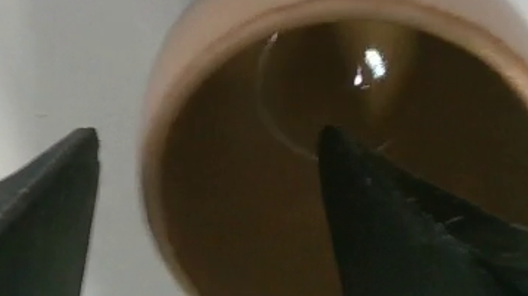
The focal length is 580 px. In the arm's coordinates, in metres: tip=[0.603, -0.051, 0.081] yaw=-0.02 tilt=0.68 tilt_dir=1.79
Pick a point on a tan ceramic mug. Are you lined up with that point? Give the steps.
Tan ceramic mug: at (365, 33)
Where the gripper would land, going straight down: (232, 98)
Error right in the picture ≈ 0.042 m
Error up in the picture ≈ 0.021 m
Picture right, in the arm's axes = (cos(yaw), sin(yaw)) = (cos(-0.02), sin(-0.02)) = (1.000, -0.020)
Picture up, in the arm's axes = (-sin(yaw), cos(yaw)) = (0.020, 1.000)
Move = error right × picture right + error up × picture up = 0.042 × (1.000, -0.020) + 0.021 × (0.020, 1.000) = (0.042, 0.020) m
New position = tip + move = (0.603, -0.051) + (0.042, 0.020) = (0.645, -0.031) m
Distance to move = √(0.042² + 0.020²) = 0.047 m
Lined up (within 0.02 m)? 0.047 ≥ 0.02, so no
